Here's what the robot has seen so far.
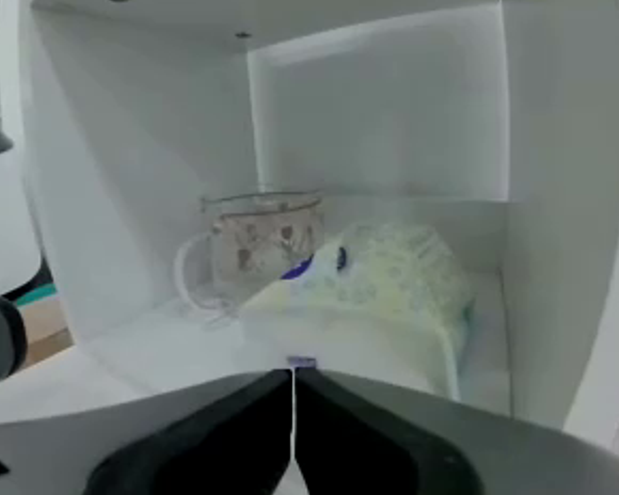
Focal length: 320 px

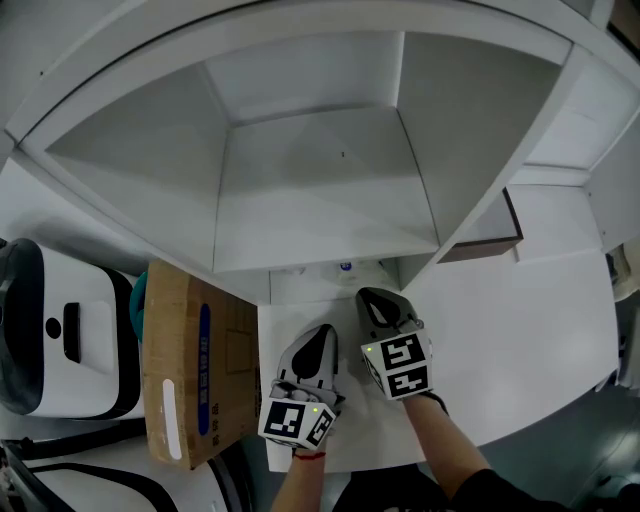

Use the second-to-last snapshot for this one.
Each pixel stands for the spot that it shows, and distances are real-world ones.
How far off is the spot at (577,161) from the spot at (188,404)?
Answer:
Approximately 12.6 centimeters
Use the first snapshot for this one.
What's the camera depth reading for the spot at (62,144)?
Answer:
Approximately 16.8 centimeters
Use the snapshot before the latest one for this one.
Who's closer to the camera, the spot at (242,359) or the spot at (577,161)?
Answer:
The spot at (577,161)
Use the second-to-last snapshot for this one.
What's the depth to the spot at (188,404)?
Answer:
Approximately 8.0 centimeters
